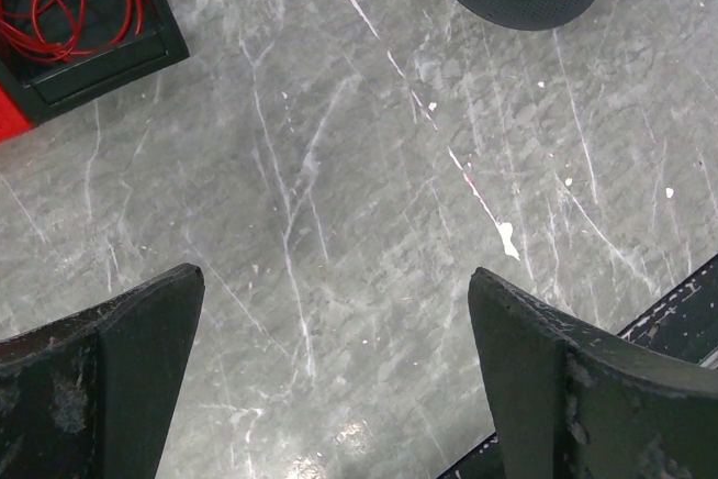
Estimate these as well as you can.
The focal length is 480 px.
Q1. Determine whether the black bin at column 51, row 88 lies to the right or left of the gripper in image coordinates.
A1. left

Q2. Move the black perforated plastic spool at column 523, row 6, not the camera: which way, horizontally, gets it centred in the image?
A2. left

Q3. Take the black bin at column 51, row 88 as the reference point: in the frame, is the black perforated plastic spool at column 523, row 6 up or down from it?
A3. up

